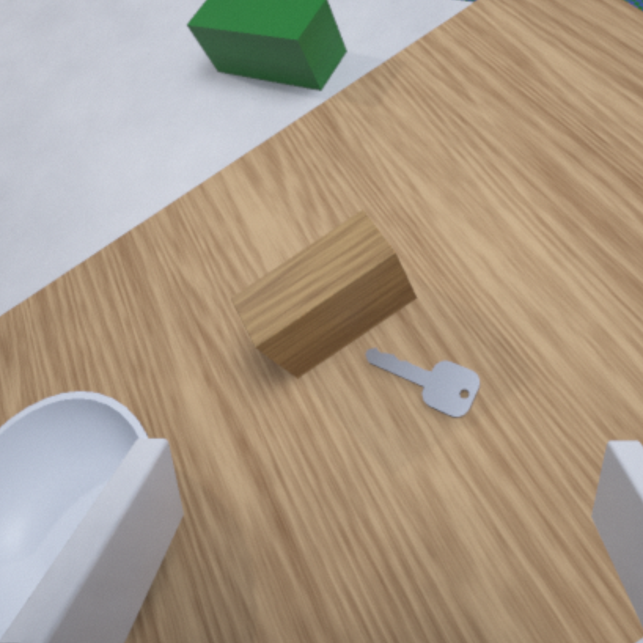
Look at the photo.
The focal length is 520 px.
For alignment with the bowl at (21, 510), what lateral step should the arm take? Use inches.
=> left: 6.3
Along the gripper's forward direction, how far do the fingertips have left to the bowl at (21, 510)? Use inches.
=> 3.5
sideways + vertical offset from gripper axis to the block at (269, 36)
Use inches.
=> left: 2.6 / up: 3.7
